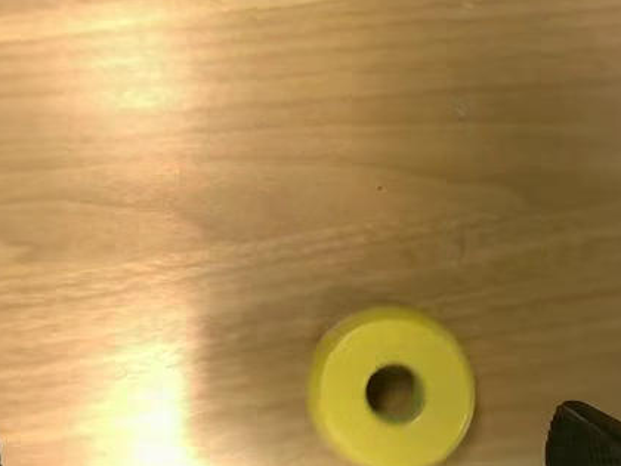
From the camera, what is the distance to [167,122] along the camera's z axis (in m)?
0.192

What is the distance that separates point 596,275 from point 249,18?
141mm

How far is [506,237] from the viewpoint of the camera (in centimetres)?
19.1

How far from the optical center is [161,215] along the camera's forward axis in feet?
0.622

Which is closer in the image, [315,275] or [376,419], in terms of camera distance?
[376,419]

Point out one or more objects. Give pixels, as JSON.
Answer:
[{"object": "yellow ring", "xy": [422, 434]}]

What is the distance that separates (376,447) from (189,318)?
70 mm

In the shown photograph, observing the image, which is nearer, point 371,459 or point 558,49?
point 371,459

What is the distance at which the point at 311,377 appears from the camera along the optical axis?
0.558 feet

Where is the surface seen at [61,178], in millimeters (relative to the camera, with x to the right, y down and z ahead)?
(-85, -19, 190)

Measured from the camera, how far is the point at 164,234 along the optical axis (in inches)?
7.44

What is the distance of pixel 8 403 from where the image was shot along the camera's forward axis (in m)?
0.183

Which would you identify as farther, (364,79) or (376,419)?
(364,79)

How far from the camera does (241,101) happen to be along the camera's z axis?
19.3 cm

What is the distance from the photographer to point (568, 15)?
197 millimetres

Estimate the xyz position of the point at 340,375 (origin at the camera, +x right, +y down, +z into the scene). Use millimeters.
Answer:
(8, 40, 166)

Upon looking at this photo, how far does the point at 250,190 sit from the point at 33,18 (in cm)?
9.9

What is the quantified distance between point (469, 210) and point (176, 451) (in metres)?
0.122
